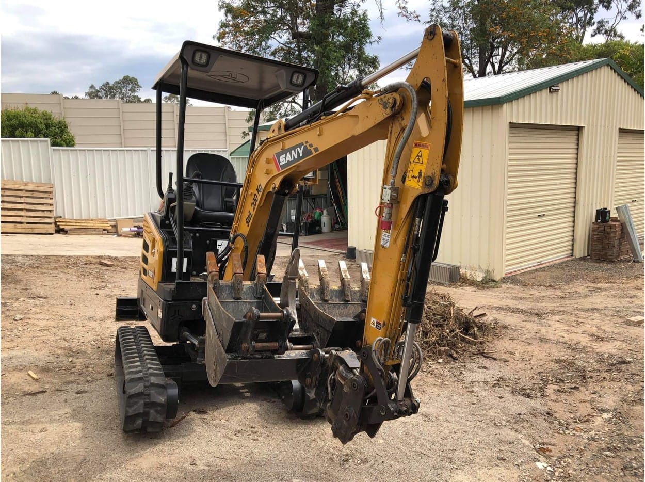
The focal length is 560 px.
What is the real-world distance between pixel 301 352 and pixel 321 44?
57.2 ft

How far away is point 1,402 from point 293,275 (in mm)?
3106

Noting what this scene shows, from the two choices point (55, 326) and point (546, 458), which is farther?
point (55, 326)

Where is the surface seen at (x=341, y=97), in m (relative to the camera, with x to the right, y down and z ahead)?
(0.14, -1.02, 4.00)

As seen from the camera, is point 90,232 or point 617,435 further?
point 90,232

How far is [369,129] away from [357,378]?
1.53 metres

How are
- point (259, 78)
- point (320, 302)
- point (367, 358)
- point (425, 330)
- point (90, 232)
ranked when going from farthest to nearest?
point (90, 232)
point (425, 330)
point (259, 78)
point (320, 302)
point (367, 358)

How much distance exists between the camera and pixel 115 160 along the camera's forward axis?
16.9 meters

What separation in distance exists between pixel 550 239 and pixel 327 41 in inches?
432

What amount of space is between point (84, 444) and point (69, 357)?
7.33 ft

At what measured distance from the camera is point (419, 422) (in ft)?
16.1

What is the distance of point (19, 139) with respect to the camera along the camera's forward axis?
51.2 ft

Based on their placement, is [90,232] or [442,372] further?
[90,232]

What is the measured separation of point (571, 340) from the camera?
283 inches

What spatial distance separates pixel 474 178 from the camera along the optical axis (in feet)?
35.2

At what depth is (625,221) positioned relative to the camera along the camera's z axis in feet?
41.9

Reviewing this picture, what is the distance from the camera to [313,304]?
4203 millimetres

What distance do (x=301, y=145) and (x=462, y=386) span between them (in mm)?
3202

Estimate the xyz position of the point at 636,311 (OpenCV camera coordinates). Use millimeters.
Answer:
(4796, 1084, 8586)

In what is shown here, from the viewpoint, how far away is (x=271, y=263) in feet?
16.8

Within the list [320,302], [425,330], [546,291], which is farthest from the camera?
[546,291]

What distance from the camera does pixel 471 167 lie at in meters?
10.8

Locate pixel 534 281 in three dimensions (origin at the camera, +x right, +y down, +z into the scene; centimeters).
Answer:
(408, 78, 1084)
